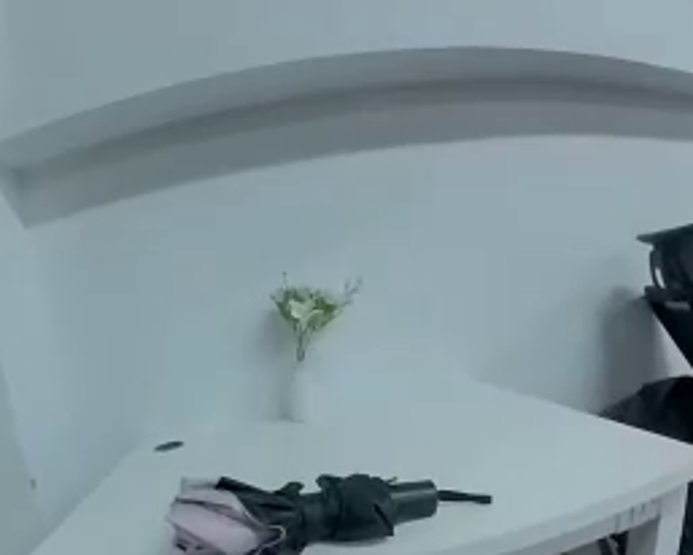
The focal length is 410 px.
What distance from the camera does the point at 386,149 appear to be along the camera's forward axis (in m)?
1.000

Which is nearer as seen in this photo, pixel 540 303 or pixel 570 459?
pixel 570 459

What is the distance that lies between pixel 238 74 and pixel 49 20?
467mm

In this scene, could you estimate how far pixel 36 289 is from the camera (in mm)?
768

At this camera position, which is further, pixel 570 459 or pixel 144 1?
pixel 144 1

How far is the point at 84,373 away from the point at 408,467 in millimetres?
732

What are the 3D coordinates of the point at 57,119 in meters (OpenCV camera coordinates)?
(-0.560, -0.360, 0.699)

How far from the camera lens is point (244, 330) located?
0.872 m

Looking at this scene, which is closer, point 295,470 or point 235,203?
point 295,470

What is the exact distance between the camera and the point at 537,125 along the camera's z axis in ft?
3.633

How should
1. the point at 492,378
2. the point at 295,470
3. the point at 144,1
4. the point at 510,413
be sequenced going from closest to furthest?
the point at 295,470, the point at 510,413, the point at 144,1, the point at 492,378

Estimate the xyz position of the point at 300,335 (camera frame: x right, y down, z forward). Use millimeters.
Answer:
(-89, 115, 818)

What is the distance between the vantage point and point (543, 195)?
1080mm

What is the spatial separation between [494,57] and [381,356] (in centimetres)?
74.7

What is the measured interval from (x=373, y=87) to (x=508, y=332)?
0.662m

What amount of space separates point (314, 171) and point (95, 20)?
596 mm

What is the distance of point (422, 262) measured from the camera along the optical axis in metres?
0.981

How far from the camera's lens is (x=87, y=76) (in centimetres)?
72.3

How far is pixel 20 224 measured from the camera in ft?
2.501

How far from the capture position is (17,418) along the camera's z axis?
1.887 ft

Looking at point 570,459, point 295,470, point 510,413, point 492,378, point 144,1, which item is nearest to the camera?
point 570,459

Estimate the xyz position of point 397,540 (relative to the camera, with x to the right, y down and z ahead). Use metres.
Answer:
(0.060, 0.237, 0.336)

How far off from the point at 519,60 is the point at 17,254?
125.8 cm
